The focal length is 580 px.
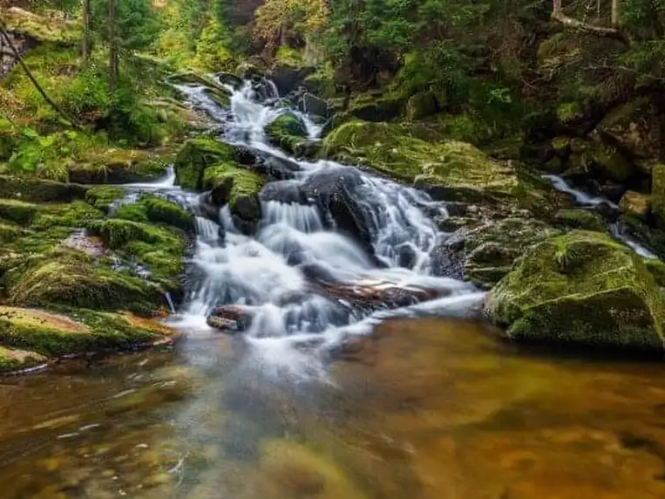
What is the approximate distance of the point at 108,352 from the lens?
647 cm

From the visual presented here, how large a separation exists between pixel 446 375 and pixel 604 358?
1.85m

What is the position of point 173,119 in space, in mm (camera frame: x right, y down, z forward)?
(-5239, -4306, 19303)

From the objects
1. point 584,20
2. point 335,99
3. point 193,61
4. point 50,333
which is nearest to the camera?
point 50,333

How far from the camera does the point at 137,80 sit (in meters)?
18.3

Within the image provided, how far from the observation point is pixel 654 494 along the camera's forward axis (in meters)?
3.87

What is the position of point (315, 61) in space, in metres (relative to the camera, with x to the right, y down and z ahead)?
(-0.84, -9.14, 28.33)

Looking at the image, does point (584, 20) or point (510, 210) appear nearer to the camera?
point (510, 210)

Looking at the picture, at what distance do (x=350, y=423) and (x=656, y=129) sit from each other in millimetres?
11027

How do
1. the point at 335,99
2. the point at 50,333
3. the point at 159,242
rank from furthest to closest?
the point at 335,99 > the point at 159,242 > the point at 50,333

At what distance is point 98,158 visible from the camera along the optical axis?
13.9 meters

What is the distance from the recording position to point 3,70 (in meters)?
17.3

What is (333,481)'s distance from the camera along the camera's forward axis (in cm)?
413

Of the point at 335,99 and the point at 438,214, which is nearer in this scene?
the point at 438,214

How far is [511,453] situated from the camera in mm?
4424

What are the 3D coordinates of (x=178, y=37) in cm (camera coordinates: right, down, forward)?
(-1047, -1436, 3967)

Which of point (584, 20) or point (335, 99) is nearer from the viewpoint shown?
point (584, 20)

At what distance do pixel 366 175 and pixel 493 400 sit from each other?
824cm

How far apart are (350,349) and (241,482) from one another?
3.07 metres

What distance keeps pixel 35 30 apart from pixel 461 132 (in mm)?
14518

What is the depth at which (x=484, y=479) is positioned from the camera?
4084 millimetres

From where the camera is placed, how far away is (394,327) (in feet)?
25.2

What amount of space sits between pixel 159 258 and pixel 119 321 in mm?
2152
